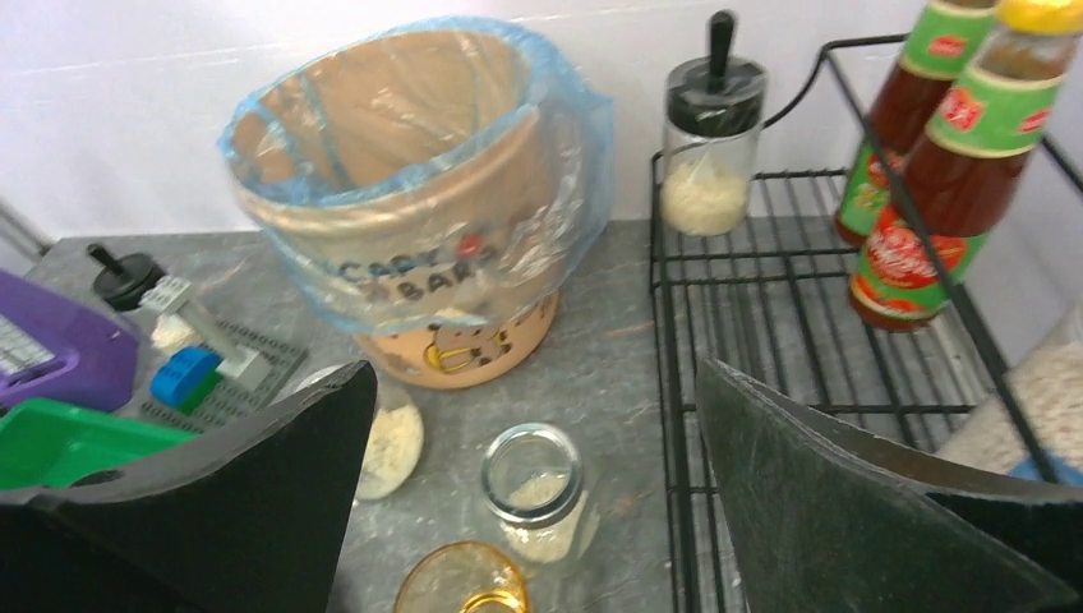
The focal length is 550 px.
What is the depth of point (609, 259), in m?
0.610
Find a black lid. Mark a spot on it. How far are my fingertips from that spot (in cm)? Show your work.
Where the fingertips would meet: at (533, 371), depth ≈ 14.9 cm
Black lid: at (129, 275), depth ≈ 54.3 cm
Ahead = object depth - fingertip depth = 54.3 - 14.9 = 39.4 cm
Right of the fingertips ≈ -40.5 cm
Down from the fingertips ≈ -4.9 cm
Total distance = sqrt(ahead^2 + right^2 + down^2) = sqrt(39.4^2 + (-40.5)^2 + (-4.9)^2) = 56.7 cm
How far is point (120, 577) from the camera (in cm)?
6.1
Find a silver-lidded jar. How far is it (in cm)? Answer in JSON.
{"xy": [543, 497], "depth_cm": 34.9}
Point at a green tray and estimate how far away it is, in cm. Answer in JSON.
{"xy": [65, 441], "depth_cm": 55.2}
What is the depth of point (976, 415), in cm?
24.6
